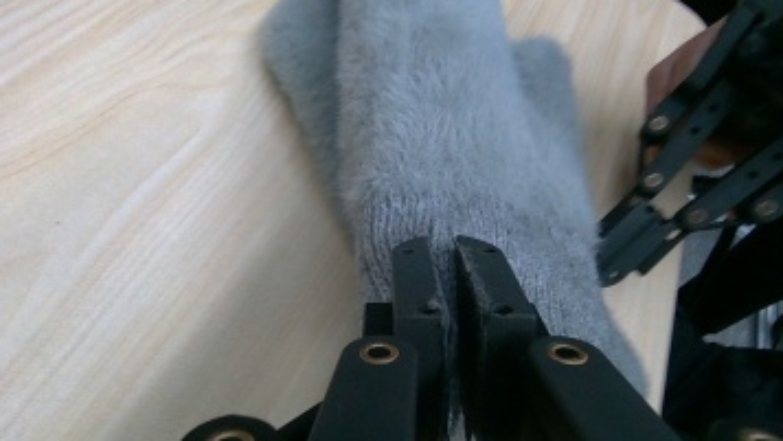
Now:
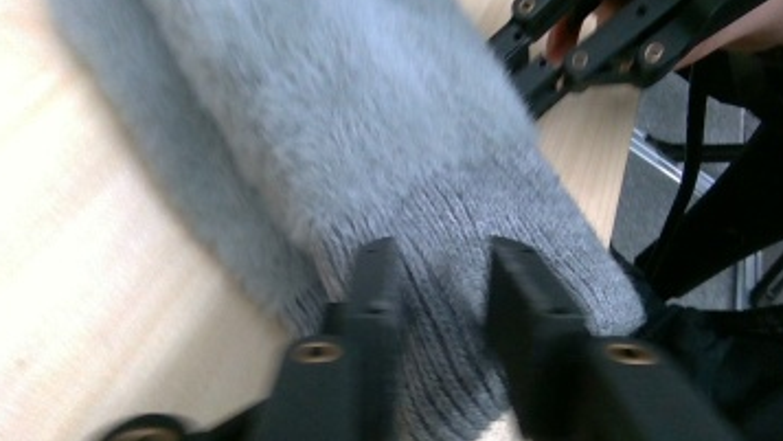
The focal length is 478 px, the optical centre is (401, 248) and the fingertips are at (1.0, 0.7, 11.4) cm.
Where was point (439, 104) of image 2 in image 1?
[524, 162]
